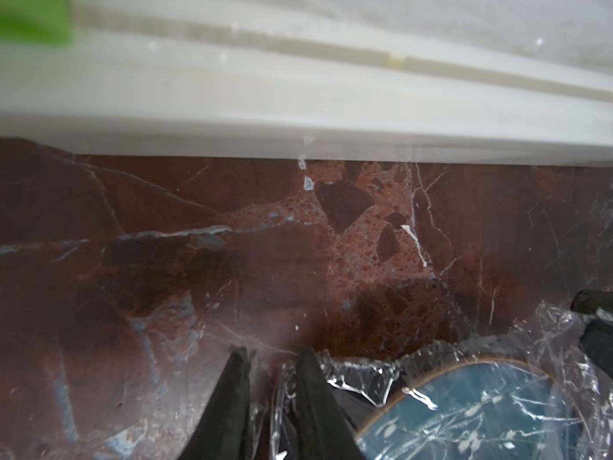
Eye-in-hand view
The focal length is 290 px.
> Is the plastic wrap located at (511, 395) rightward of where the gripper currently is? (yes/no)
Yes.
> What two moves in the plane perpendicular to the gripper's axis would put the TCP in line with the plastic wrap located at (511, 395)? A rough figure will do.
Right 11 centimeters; down 5 centimeters.
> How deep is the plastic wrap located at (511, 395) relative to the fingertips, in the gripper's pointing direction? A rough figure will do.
Roughly 2 centimeters.
